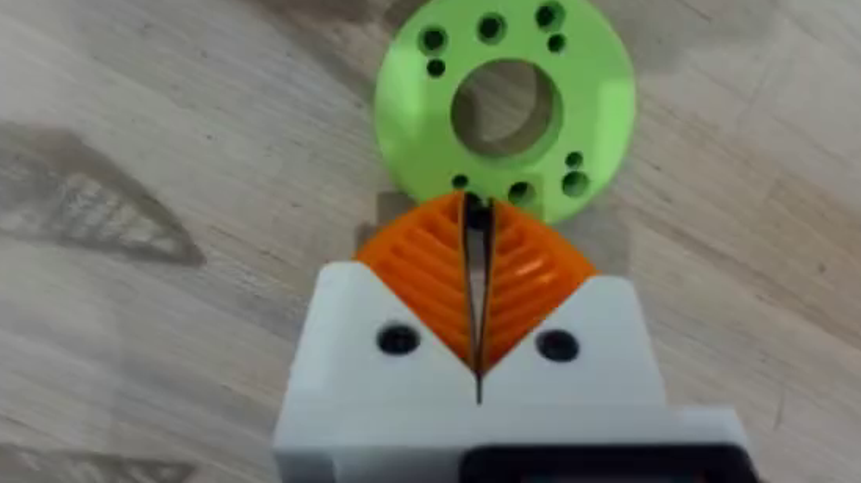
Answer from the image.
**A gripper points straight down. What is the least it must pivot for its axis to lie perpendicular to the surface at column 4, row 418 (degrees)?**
0

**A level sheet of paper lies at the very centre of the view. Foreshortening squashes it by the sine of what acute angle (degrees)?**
69

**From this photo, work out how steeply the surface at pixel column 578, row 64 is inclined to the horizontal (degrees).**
3

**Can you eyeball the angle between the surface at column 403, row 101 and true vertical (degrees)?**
32

